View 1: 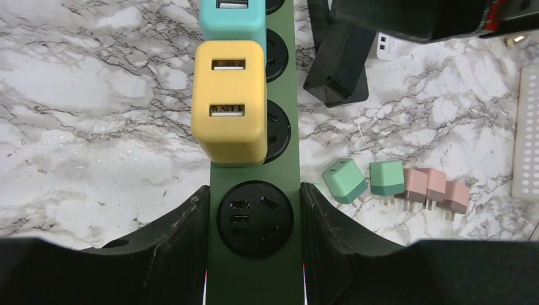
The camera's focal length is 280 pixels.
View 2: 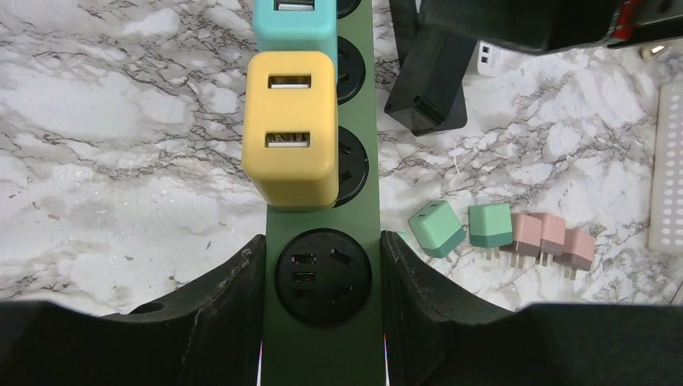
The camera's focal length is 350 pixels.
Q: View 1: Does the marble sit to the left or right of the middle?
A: left
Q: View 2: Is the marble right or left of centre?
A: left
